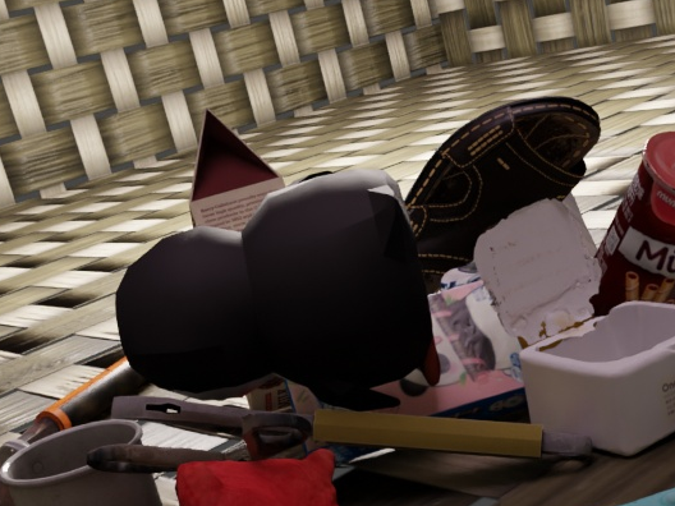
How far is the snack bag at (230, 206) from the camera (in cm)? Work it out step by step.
Edges: (213, 112), (217, 397)
Actual size across the line of sight: about 21.0 cm
Size in the image = sqrt((217 - 213)^2 + (397 - 112)^2) = 285 px
Focal length: about 1170 px
Depth = focal length * actual size / size in the image = 1170 * 21.0 / 285 = 86.2 cm
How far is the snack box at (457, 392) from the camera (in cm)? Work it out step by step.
Edges: (296, 412), (492, 304)
Actual size across the line of sight: about 14.6 cm
Size in the image = sqrt((492 - 296)^2 + (412 - 304)^2) = 224 px
Depth = focal length * actual size / size in the image = 1170 * 14.6 / 224 = 76.3 cm
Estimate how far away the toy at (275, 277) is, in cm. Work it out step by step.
Edges: (115, 293), (427, 293)
Actual size across the line of sight: about 18.3 cm
Size in the image = 427 - 115 = 312 px
Depth = focal length * actual size / size in the image = 1170 * 18.3 / 312 = 68.6 cm
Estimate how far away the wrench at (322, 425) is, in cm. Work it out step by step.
Edges: (110, 413), (591, 449)
Actual size across the line of sight: about 27.7 cm
Size in the image = sqrt((591 - 110)^2 + (449 - 413)^2) = 482 px
Depth = focal length * actual size / size in the image = 1170 * 27.7 / 482 = 67.2 cm
